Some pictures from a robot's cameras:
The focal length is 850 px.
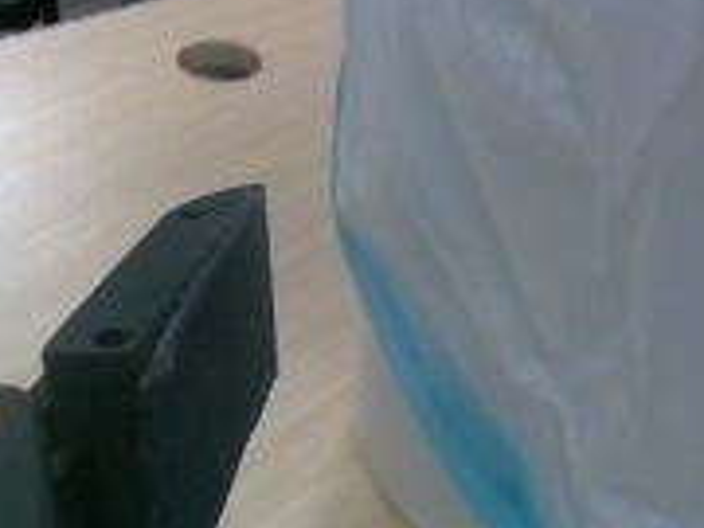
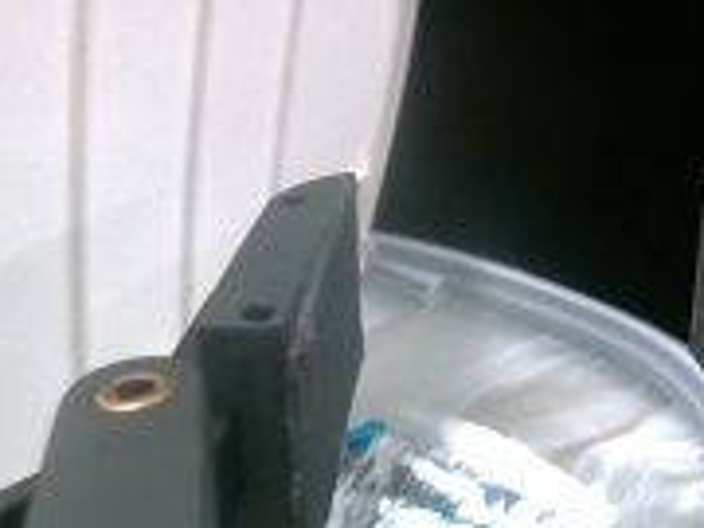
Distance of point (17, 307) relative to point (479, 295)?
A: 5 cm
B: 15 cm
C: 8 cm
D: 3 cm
B
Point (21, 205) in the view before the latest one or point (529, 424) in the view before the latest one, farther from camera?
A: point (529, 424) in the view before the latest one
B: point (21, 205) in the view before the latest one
B
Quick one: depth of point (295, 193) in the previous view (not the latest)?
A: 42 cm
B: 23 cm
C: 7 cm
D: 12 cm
A
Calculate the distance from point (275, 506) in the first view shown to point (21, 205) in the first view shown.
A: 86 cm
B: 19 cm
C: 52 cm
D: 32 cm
B
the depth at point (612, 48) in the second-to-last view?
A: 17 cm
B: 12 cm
B
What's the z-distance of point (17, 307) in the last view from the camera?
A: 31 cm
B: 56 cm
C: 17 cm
C
